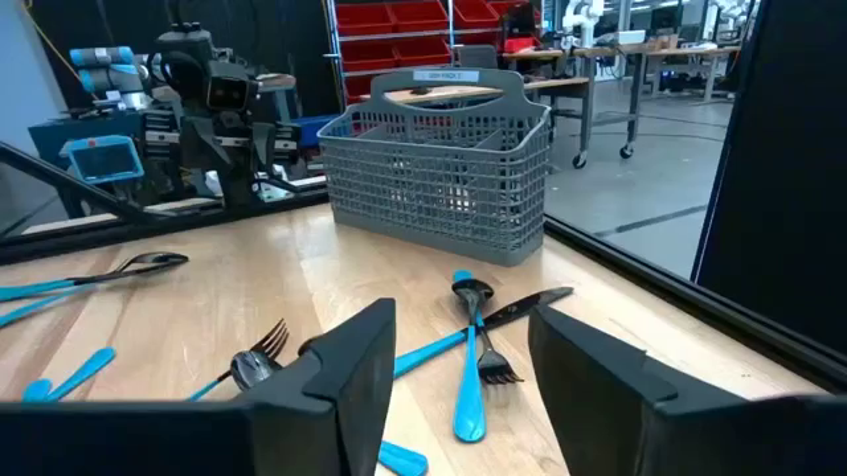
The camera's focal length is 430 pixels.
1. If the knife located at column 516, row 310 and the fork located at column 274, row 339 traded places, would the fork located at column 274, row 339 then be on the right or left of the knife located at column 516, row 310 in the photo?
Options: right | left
right
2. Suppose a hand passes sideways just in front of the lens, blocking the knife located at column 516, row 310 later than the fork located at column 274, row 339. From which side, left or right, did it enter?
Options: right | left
left
